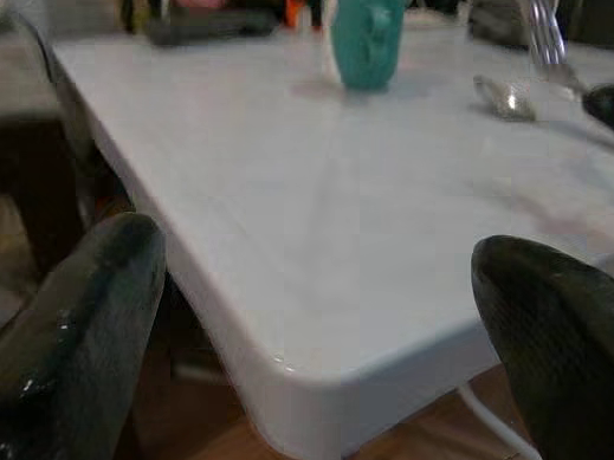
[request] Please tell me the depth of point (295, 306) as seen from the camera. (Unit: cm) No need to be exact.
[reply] around 21 cm
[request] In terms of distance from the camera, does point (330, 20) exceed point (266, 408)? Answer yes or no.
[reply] yes
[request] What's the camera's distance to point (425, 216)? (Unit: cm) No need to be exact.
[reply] around 28 cm
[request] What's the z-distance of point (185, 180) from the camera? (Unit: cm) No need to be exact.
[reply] around 31 cm
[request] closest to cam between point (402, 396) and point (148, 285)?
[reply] point (148, 285)
